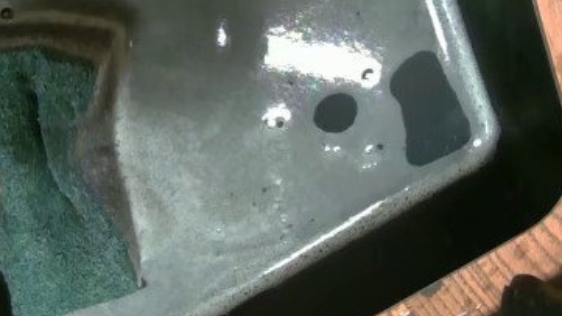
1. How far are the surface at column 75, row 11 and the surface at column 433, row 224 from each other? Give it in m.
That's roughly 0.153 m.
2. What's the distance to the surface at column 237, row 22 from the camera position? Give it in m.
0.167 m or so.
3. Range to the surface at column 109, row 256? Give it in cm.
Depth: 16.0 cm.
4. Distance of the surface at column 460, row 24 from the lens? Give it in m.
0.185 m from the camera.
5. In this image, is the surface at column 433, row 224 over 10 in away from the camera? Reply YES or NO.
NO.
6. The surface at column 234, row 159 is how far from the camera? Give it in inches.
About 7.4 in.
